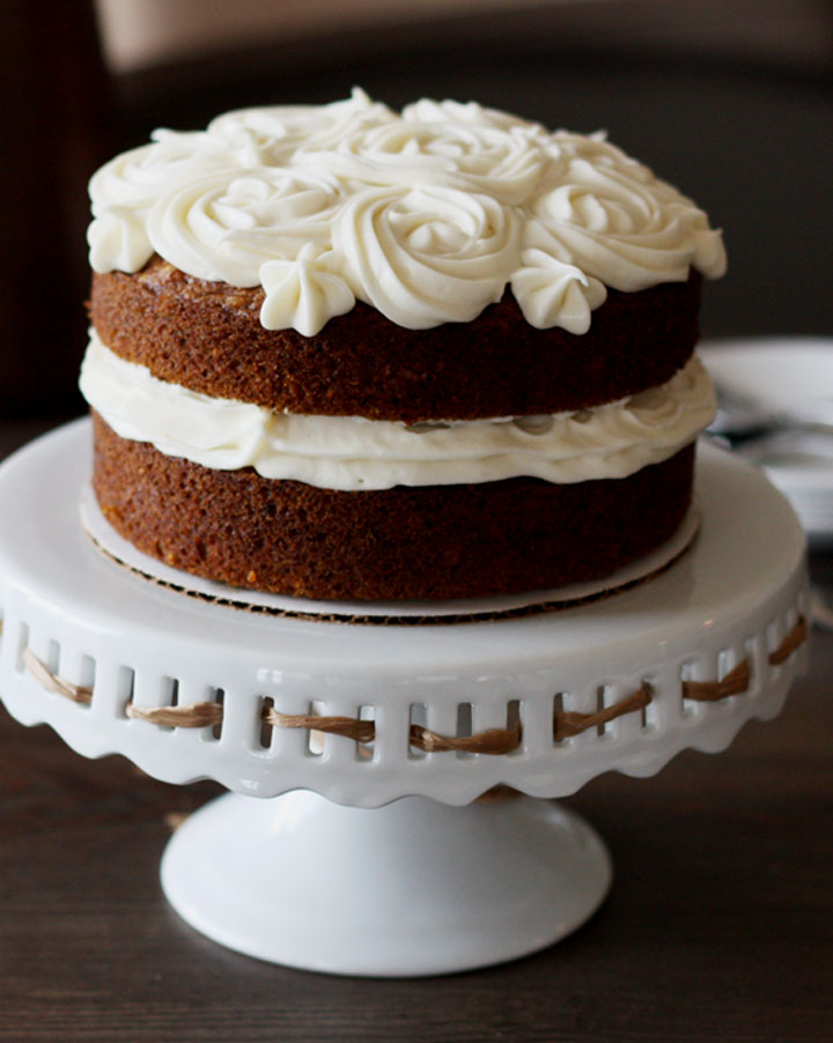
Tell me the distance between the camera and the cake at (x=391, y=349). Report lengths in mm. A rough figure will do. ~730 mm
Is the surface at (x=450, y=467) located more distant from the camera compared to the surface at (x=724, y=786)? no
distance the surface at (x=450, y=467) and the cake at (x=391, y=349)
Report lengths in mm. A rough figure will do. ~44 mm
What's the z-distance of the surface at (x=348, y=857) from the camera (mm)? A rough figure will do. ~855 mm
i need the depth for the surface at (x=455, y=369)
Report lengths in mm. A rough figure will do. ~735 mm
